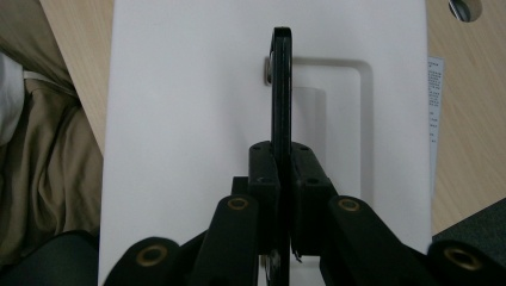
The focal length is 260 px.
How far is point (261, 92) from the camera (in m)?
0.142
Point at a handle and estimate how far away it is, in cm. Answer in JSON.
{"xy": [282, 89], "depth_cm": 9.2}
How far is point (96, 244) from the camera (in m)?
0.267
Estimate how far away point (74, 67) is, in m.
0.304
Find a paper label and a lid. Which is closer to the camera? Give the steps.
Paper label: pixel (434, 101), depth ≈ 24.0 cm
Lid: pixel (179, 119), depth ≈ 14.4 cm
Comparison: 14.4 < 24.0
Closer: lid
